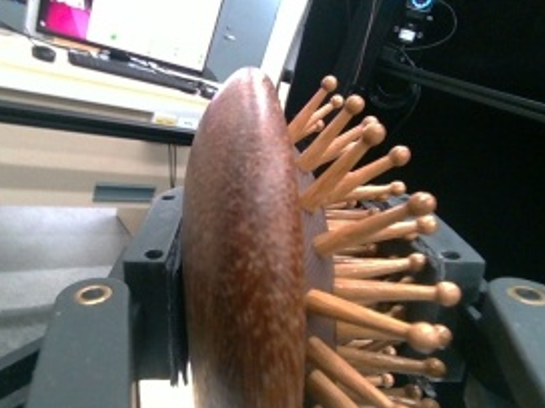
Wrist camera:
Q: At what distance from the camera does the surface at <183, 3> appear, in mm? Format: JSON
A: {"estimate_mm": 1542}
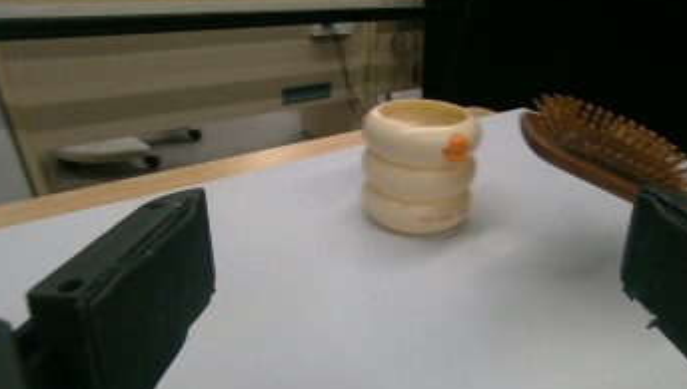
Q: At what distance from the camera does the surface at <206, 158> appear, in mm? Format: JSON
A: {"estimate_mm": 2008}
